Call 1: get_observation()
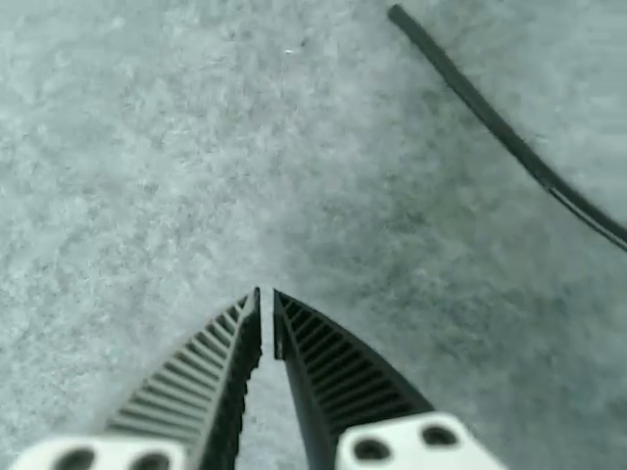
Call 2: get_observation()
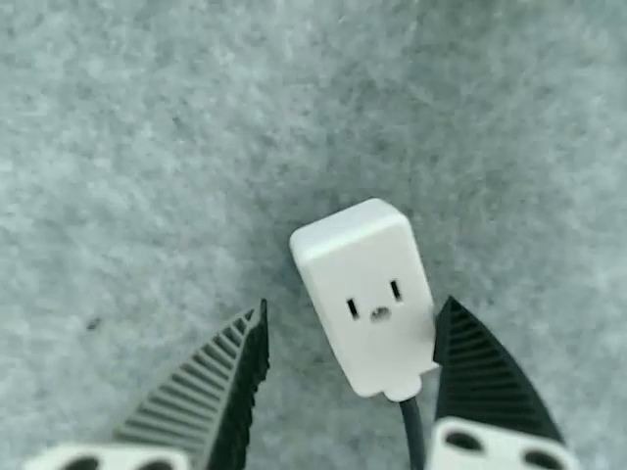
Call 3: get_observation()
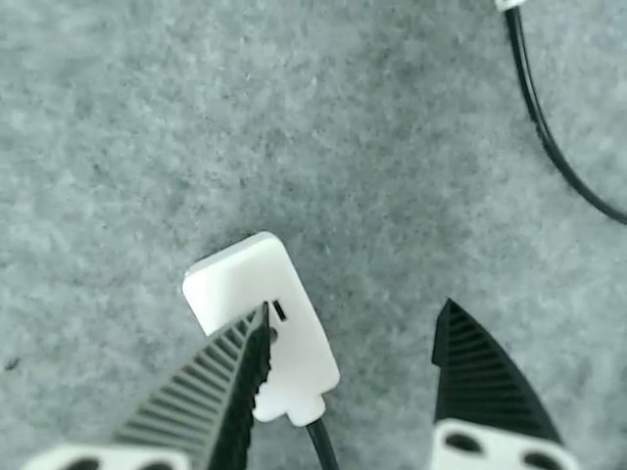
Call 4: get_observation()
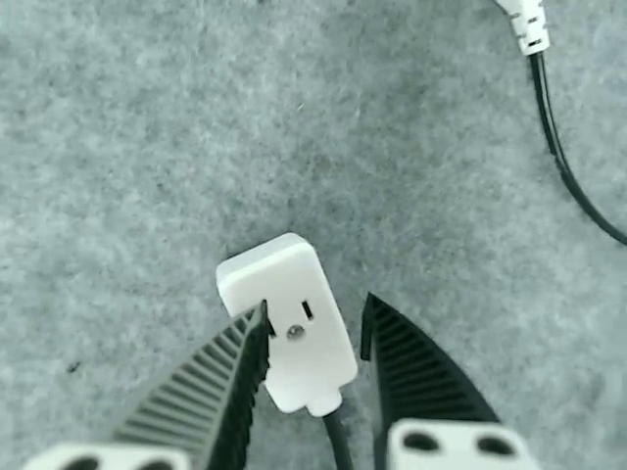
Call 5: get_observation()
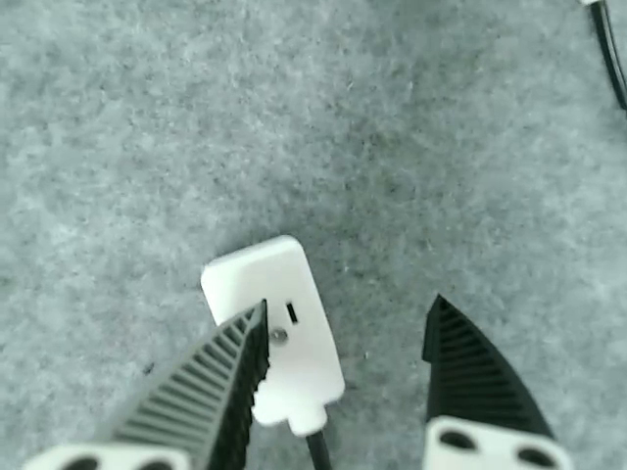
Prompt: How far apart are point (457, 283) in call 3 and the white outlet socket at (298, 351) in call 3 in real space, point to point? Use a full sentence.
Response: A string stretched from point (457, 283) in call 3 to the white outlet socket at (298, 351) in call 3 would measure 65 millimetres.

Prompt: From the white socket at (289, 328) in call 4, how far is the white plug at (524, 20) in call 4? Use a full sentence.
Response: The distance from the white socket at (289, 328) in call 4 to the white plug at (524, 20) in call 4 is 135 millimetres.

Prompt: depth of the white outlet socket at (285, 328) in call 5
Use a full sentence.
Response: Looking through the camera, the white outlet socket at (285, 328) in call 5 is about 125 millimetres away.

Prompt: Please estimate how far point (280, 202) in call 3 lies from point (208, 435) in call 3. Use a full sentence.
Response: A string stretched from point (280, 202) in call 3 to point (208, 435) in call 3 would measure 77 millimetres.

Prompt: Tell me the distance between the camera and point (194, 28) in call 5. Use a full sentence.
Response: From the lens, point (194, 28) in call 5 is about 131 millimetres away.

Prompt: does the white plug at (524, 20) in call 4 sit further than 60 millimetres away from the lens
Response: yes

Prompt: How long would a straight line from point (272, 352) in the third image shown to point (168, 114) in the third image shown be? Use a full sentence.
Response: In the real scene, point (272, 352) in the third image shown and point (168, 114) in the third image shown are separated by 75 millimetres, point to point.

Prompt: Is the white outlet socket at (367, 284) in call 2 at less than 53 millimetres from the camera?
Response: no

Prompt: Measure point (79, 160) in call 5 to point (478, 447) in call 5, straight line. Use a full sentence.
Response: The straight-line distance between point (79, 160) in call 5 and point (478, 447) in call 5 is 123 millimetres.

